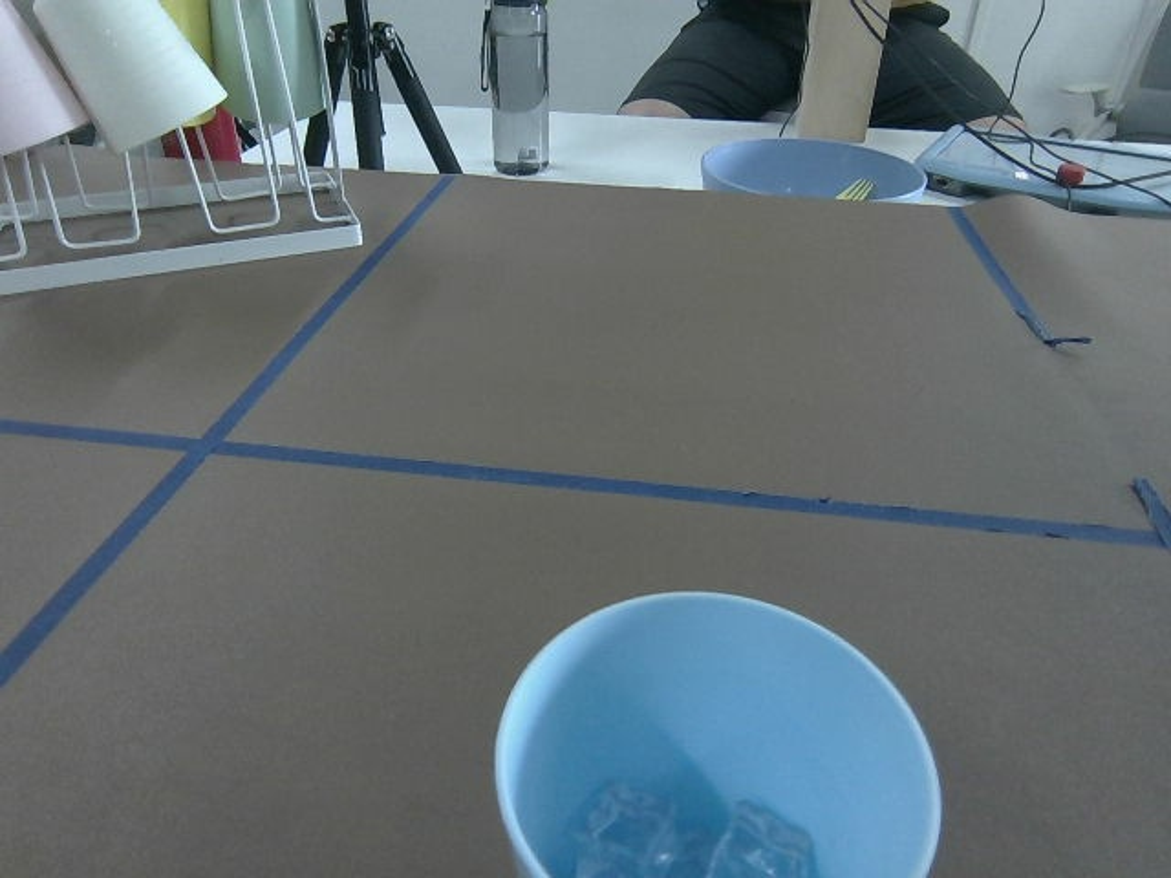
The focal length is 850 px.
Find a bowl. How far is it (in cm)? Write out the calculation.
Pixel: (798, 169)
Opposite edges: (701, 162), (924, 174)
Apparent span = √((924 − 701)² + (174 − 162)²) = 223 px
True span ≈ 19.9 cm
Distance = focal length × true span ÷ apparent span = 850 × 19.9 ÷ 223 = 75.9 cm
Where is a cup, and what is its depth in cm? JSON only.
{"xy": [705, 699], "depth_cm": 19.6}
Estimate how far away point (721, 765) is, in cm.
20.2
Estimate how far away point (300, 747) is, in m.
0.248
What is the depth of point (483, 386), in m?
0.422
